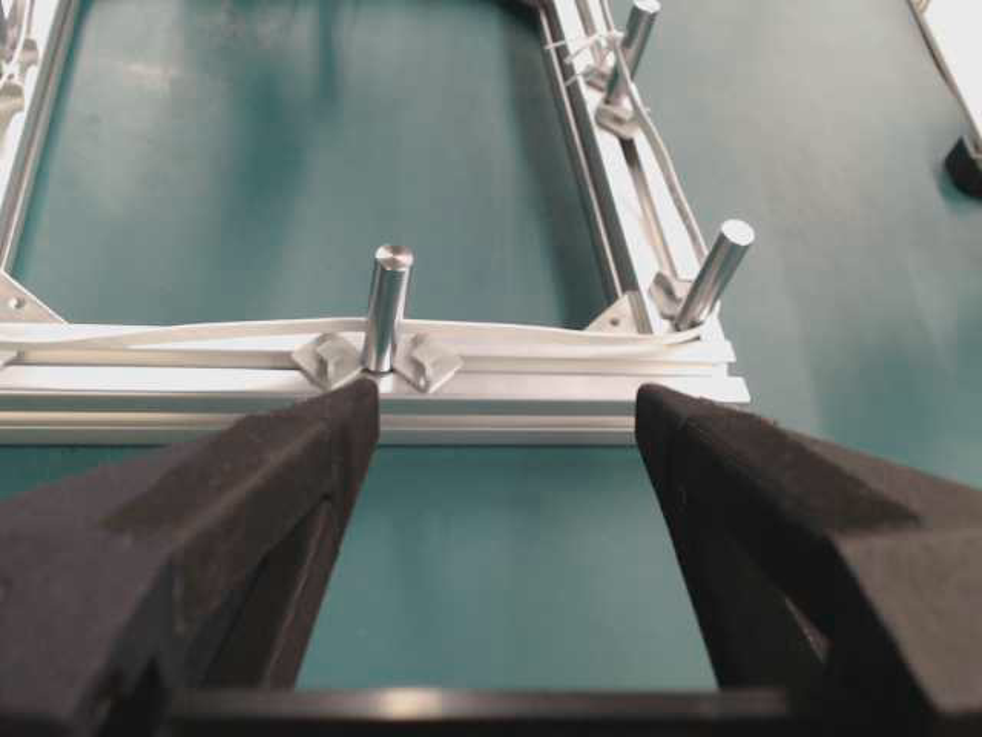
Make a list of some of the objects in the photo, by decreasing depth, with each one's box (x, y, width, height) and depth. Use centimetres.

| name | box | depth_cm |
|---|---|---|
| silver metal peg | [605, 0, 56, 106] | 46.7 |
| silver metal peg | [674, 220, 81, 112] | 34.4 |
| aluminum frame | [0, 0, 749, 444] | 32.0 |
| silver metal peg | [362, 244, 52, 129] | 30.5 |

